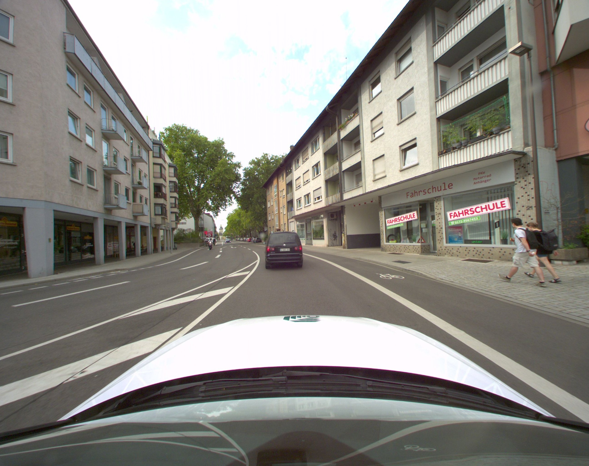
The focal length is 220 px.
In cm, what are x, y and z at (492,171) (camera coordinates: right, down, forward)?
(768, -236, 875)

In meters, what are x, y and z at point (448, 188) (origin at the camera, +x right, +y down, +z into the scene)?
(7.09, -2.02, 10.44)

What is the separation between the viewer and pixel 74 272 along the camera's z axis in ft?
41.9

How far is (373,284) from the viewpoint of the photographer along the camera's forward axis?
6599 mm

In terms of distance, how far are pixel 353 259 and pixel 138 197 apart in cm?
2345

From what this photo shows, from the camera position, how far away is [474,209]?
373 inches

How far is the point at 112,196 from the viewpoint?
1780cm

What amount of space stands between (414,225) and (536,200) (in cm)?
632

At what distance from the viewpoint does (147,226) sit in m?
26.1

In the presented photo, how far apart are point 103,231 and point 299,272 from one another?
16.3 meters

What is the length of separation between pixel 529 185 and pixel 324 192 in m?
16.1

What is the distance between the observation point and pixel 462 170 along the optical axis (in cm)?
959

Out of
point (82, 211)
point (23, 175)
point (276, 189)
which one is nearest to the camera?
point (23, 175)

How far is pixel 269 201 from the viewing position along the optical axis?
48086 mm

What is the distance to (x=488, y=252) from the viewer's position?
357 inches

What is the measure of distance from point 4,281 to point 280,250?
13.2 metres

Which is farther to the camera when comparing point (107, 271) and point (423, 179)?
point (107, 271)

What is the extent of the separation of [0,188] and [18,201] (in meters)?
0.73

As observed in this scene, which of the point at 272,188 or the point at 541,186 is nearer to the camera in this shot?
the point at 541,186

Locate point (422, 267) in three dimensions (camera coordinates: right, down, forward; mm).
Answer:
(4799, 1378, 8528)

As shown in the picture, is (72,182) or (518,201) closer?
(518,201)

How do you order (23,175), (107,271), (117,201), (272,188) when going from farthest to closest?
1. (272,188)
2. (117,201)
3. (107,271)
4. (23,175)

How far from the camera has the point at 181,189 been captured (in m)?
48.0
